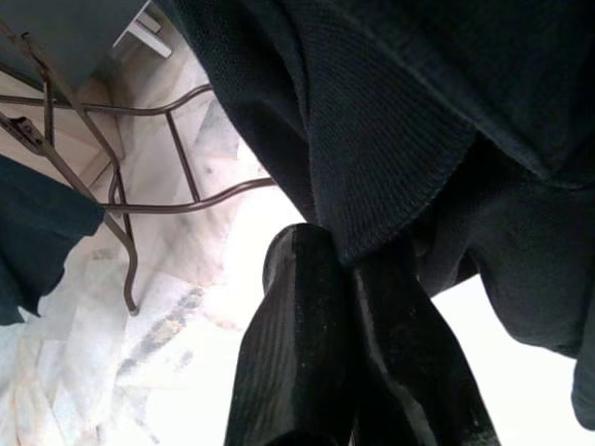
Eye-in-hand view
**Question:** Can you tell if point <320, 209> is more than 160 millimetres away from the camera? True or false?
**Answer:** False

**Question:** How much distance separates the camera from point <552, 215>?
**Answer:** ~87 millimetres

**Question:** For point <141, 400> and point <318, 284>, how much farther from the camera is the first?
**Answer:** ~982 millimetres

